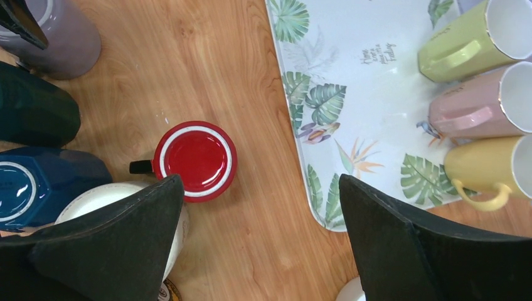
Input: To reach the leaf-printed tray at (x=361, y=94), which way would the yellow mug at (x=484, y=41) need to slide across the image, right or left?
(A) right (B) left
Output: (B)
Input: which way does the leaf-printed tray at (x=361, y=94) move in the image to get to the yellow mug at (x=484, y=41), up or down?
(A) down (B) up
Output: (B)
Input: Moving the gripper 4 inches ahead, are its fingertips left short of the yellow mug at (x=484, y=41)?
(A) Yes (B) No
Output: (A)
